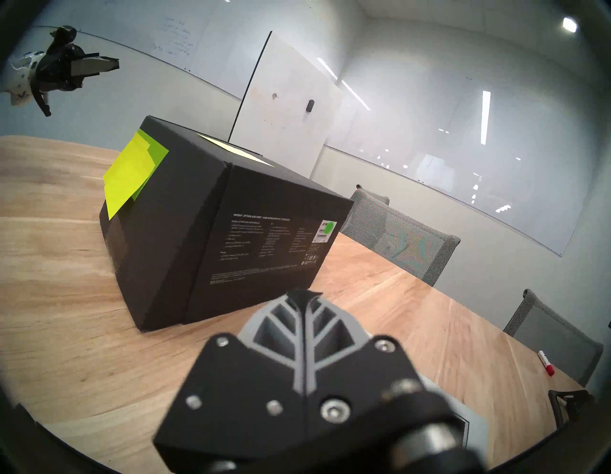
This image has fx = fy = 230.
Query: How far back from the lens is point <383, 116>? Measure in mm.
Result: About 2504 mm
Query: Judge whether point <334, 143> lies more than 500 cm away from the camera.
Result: Nope
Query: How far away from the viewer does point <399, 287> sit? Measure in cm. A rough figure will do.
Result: About 56 cm
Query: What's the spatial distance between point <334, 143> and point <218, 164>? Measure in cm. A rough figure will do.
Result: About 294 cm
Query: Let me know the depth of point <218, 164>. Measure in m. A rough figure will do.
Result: About 0.16 m
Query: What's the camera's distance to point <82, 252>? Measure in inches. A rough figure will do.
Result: About 9 in
